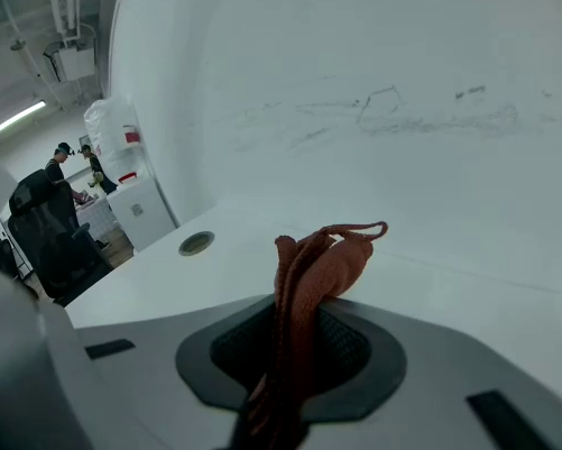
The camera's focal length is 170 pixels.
Say the depth of pixel [368, 221].
Answer:
Around 175 millimeters
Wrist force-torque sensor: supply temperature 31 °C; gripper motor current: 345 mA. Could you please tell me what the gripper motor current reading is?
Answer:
It is 345 mA.
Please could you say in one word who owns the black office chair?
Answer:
Unknown
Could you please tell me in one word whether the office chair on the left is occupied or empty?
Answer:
Empty
Say which is more distant from the camera: pixel [196, 167] or pixel [185, 276].
Answer:
Pixel [196, 167]
Give me the depth of the spot located at [307, 290].
Answer:
Around 93 millimeters
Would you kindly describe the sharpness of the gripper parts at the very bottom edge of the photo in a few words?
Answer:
Blurry and out of focus
Which is further off, pixel [273, 177] or pixel [448, 258]?
Answer:
Pixel [273, 177]
